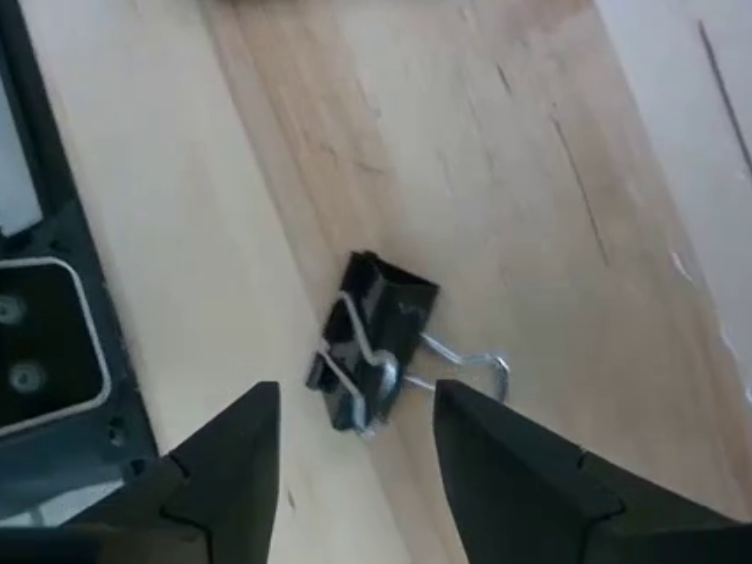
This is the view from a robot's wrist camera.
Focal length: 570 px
To be level with the black binder clip at <371, 341>, the gripper must still advance 0.008 m.
